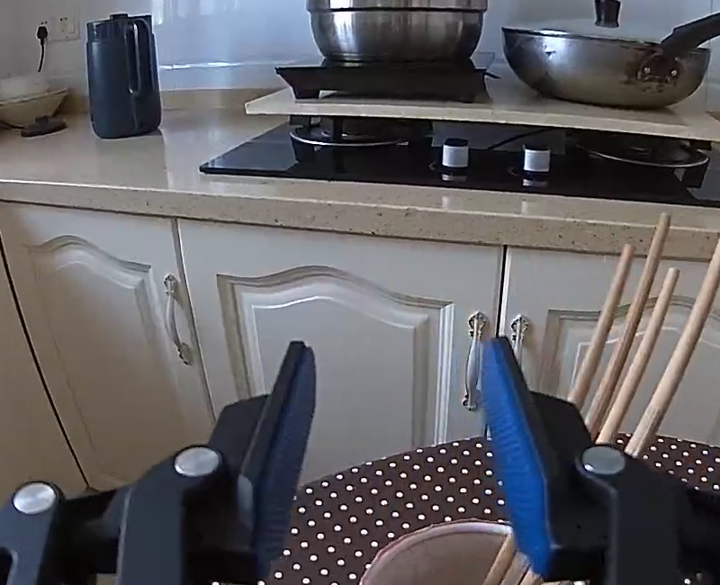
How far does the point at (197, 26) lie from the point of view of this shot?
45.2 in, roughly.

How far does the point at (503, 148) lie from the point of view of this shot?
27.5 in, roughly.

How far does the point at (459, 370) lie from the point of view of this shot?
26.1 in, roughly.

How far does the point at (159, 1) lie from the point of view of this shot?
44.9 in, roughly.

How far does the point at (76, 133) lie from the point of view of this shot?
40.4 in, roughly.

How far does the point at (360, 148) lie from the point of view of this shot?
30.6 in, roughly.

